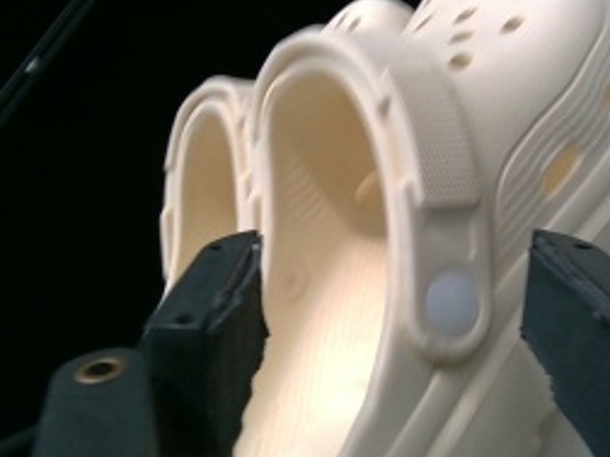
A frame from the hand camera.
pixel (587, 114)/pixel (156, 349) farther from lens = Pixel (587, 114).
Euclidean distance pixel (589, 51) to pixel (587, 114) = 2 centimeters.
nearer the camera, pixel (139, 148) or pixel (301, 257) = Pixel (301, 257).
